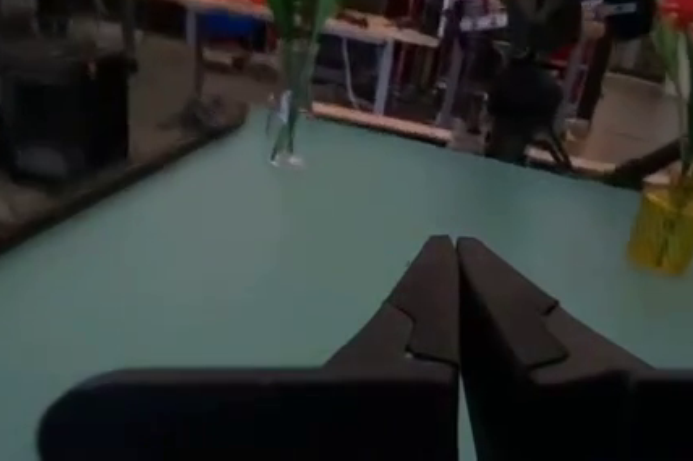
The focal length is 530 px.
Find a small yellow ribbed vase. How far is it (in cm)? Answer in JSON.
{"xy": [677, 212], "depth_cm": 50.2}
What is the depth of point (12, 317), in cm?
32.2
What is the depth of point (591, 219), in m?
0.611
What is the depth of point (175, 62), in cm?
435.0
